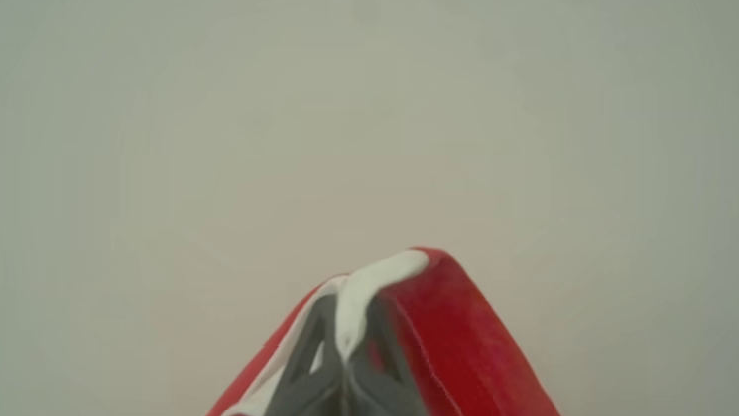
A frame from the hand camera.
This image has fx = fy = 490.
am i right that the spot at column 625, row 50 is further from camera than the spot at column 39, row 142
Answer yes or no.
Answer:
No
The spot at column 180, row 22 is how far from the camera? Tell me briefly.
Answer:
I'd estimate 11.8 inches.
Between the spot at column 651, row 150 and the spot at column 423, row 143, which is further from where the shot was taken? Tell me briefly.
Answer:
The spot at column 423, row 143 is further away.
